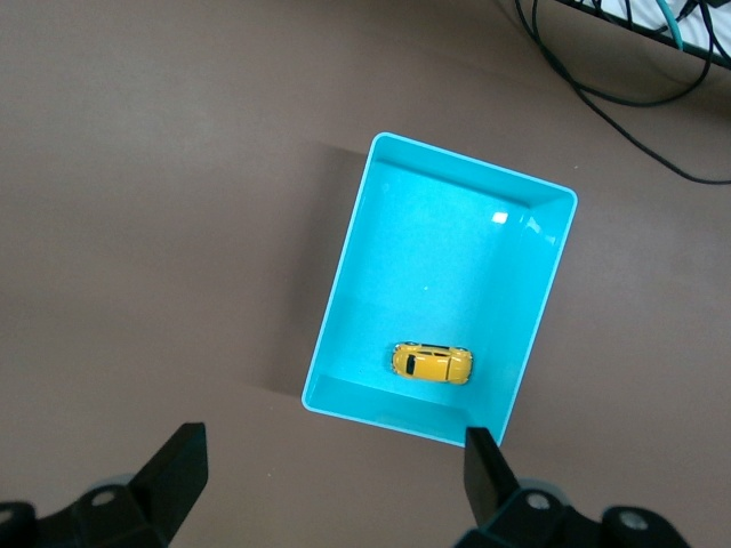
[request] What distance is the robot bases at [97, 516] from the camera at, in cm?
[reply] About 9.9cm.
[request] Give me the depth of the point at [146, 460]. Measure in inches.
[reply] Its depth is about 23.3in.
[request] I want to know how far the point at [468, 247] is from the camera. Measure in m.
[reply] The point at [468, 247] sits about 0.592m away.
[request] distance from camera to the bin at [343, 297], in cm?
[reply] The bin at [343, 297] sits about 58.7cm away.
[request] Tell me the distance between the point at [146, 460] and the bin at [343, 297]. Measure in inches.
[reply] That's roughly 13.7in.
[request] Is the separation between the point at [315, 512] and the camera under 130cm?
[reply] yes
